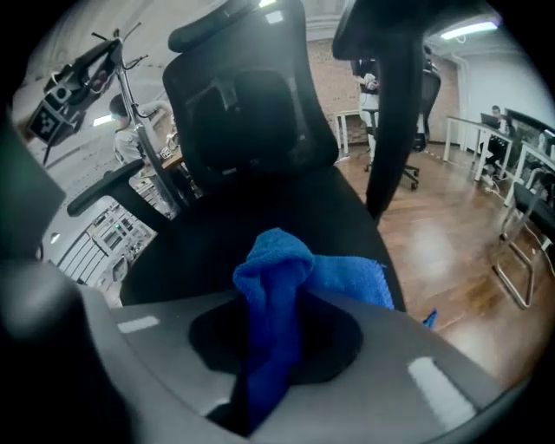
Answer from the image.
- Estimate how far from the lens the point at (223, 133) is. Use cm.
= 29.6
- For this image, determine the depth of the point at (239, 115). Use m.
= 0.267
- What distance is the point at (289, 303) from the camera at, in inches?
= 3.1
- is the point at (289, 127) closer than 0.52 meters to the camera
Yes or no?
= Yes.
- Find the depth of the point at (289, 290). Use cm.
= 8.3
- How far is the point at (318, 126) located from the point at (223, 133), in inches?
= 9.8
